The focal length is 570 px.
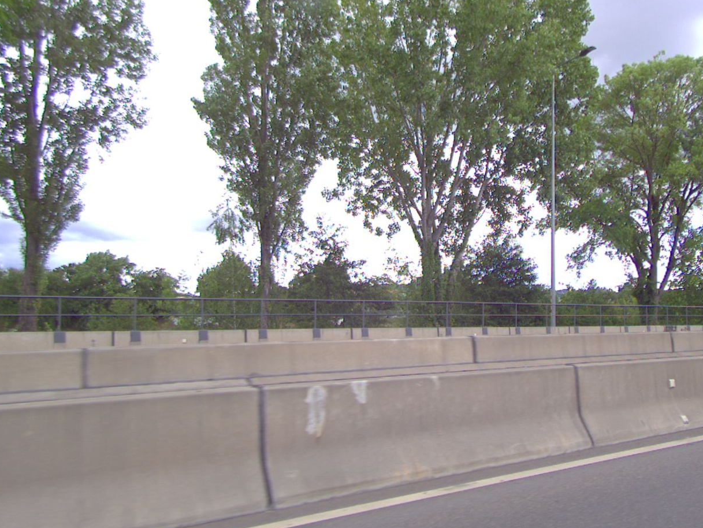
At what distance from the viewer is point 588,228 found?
37.6 meters

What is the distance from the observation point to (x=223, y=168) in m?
21.6

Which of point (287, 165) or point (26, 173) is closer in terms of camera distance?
point (26, 173)

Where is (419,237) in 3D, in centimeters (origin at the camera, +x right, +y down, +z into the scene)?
(312, -115, 2577)

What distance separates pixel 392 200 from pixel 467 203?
3665 millimetres

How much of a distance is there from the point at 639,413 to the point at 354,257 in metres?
21.9

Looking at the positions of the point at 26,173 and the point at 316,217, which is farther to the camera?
the point at 316,217

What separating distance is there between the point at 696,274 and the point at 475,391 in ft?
148

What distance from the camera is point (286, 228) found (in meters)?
21.1

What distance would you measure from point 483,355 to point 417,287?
66.6 feet

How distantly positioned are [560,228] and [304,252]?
17504mm

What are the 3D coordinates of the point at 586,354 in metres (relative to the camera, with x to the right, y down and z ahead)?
(2.72, 1.00, 6.42)

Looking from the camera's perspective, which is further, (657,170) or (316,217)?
(657,170)

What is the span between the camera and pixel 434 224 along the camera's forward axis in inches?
1031

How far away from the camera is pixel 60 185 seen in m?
17.8

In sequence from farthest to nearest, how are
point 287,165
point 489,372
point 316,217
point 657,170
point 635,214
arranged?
point 635,214, point 657,170, point 316,217, point 287,165, point 489,372

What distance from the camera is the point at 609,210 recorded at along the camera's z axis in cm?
3268

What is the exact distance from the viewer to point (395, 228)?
96.0 feet

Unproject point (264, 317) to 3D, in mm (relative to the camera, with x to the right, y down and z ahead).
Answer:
(-3168, 1919, 21066)

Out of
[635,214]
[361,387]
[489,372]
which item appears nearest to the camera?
[361,387]

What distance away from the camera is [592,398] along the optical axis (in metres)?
6.02

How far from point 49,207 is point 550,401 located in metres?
16.5

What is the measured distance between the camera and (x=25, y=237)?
687 inches
